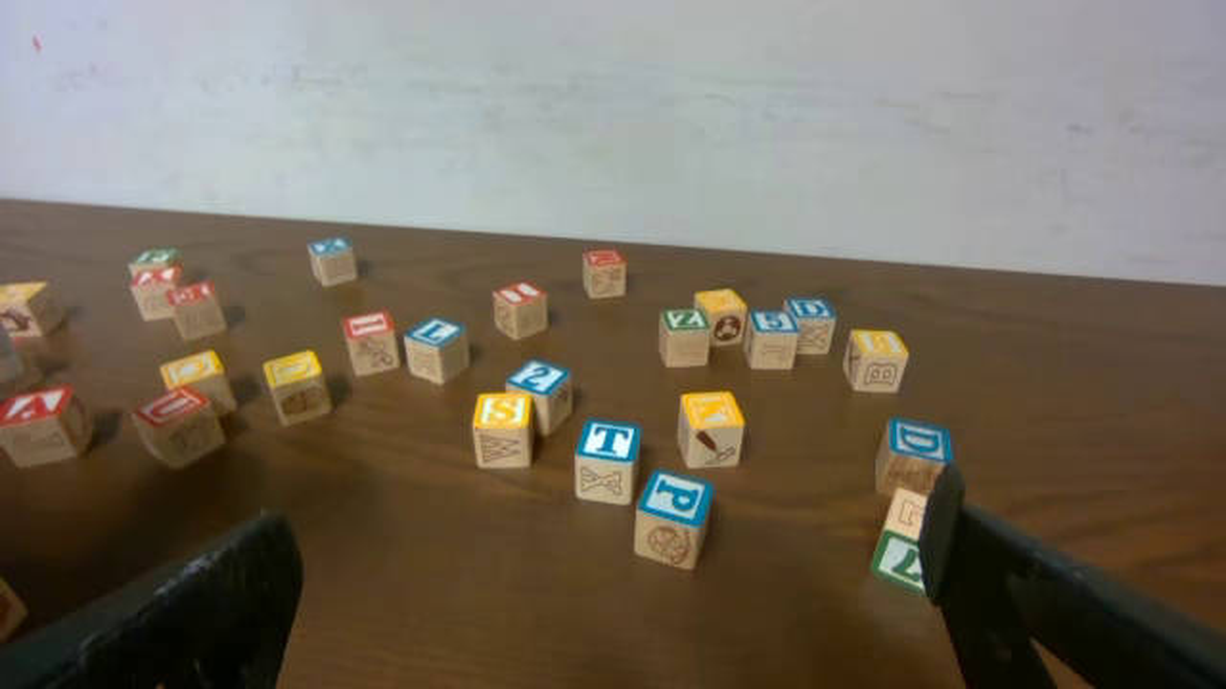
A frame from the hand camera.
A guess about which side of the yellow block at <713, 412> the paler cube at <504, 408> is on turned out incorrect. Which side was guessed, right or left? right
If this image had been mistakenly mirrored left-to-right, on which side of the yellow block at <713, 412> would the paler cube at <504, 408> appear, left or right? right
